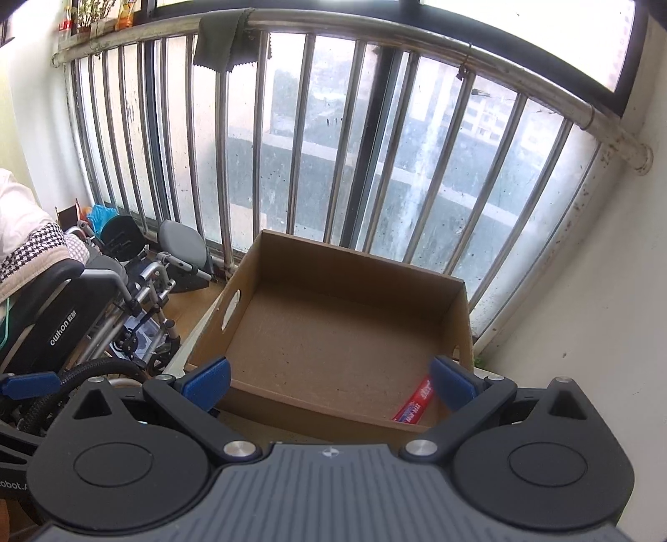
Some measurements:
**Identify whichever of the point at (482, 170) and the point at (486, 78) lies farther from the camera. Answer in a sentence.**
The point at (482, 170) is more distant.

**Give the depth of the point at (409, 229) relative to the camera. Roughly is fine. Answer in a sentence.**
I'd say 32 in.

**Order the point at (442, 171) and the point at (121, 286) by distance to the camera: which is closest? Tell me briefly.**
Should be the point at (121, 286).

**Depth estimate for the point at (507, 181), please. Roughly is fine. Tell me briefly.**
Looks like 23 in.

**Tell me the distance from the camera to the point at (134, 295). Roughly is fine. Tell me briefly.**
Around 24 in.

